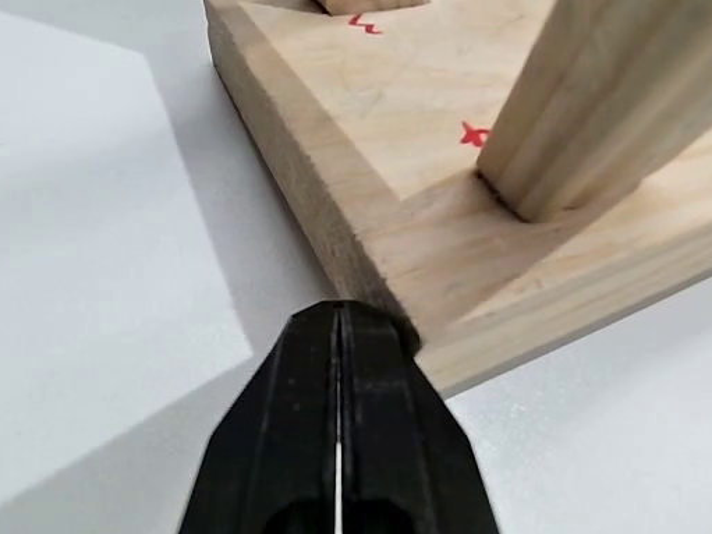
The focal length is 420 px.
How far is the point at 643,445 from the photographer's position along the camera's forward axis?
0.370 ft

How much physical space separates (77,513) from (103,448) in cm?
1.4

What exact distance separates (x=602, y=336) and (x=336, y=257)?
86 millimetres

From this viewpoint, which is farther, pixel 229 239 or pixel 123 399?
pixel 229 239

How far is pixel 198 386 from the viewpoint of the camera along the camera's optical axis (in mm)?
107

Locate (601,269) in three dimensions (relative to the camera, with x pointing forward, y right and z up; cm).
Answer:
(9.1, 5.2, -0.1)

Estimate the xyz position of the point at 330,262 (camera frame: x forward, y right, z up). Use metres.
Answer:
(0.113, -0.007, 0.001)

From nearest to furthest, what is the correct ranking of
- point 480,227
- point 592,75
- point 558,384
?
point 592,75 < point 480,227 < point 558,384

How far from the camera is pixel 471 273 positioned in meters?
0.086

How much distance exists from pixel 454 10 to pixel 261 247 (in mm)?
117

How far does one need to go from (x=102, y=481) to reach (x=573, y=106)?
12.4 cm

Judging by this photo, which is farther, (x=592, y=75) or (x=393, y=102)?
(x=393, y=102)

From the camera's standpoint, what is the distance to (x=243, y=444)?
5.8 cm

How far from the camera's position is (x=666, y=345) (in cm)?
13.1

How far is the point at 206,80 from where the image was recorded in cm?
17.9

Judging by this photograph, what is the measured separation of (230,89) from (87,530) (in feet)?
0.492

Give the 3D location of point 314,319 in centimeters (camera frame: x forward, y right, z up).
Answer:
(8.1, -0.8, -1.0)

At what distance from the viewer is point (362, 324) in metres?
0.080

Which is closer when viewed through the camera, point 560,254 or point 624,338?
point 560,254

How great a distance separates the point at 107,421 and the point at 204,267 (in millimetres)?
49

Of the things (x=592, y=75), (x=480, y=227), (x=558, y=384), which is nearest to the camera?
(x=592, y=75)

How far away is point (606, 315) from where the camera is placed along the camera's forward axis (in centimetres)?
12.1

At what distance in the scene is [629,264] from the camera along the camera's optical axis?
0.097m
